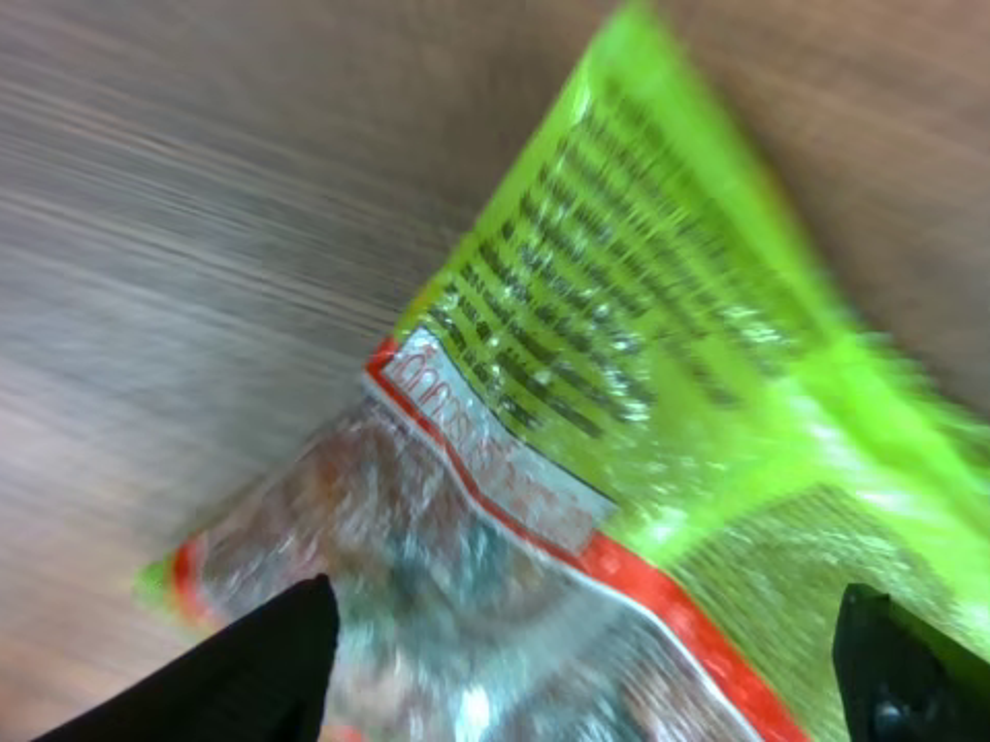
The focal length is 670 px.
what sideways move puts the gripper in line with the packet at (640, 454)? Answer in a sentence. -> Seen from the wrist camera, the packet at (640, 454) is offset from the fingertips by 10 millimeters to the right.
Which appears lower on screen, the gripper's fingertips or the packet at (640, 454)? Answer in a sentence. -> In the picture, the gripper's fingertips appear lower than the packet at (640, 454).
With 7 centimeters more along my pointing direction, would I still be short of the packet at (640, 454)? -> nope
